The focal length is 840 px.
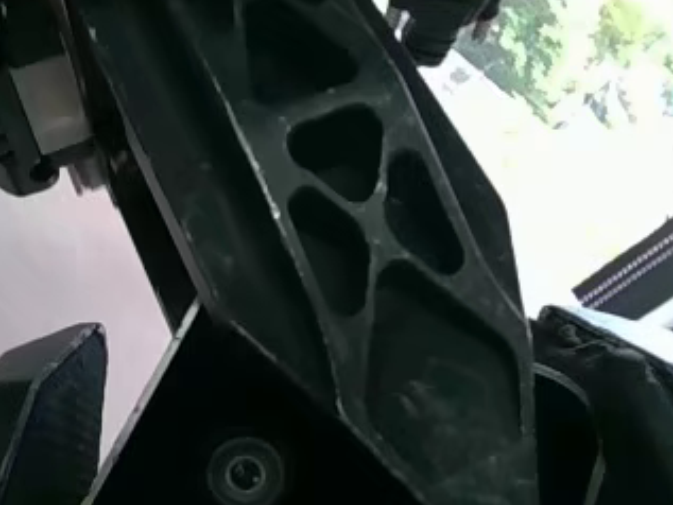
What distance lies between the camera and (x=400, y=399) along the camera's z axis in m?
0.073

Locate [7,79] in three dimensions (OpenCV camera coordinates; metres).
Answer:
(-0.042, -0.023, 0.105)

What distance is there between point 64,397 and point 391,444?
3.4 centimetres

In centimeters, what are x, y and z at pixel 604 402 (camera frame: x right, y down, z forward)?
(2.5, 1.4, 8.1)

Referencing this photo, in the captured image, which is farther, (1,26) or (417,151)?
(1,26)

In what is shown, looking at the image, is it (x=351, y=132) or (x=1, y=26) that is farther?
(x=1, y=26)

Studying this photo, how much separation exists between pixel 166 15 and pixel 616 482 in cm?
6.1

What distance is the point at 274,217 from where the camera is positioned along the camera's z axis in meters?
0.073

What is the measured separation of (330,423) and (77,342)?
0.033 meters

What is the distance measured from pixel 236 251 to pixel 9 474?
28 millimetres

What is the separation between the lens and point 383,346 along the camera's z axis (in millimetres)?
75

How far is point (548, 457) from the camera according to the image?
0.255 ft

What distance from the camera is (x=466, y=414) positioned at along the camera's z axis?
74 mm

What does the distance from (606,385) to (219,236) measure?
0.127 feet

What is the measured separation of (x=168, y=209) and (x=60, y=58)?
0.127 feet

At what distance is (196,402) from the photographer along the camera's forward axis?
7.8 cm

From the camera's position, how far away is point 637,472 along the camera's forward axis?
0.247ft

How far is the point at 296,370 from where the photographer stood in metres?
0.073

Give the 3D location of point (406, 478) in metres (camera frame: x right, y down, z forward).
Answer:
(0.006, 0.019, 0.072)

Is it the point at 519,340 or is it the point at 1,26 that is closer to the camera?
the point at 519,340

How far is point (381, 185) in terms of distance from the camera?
76mm
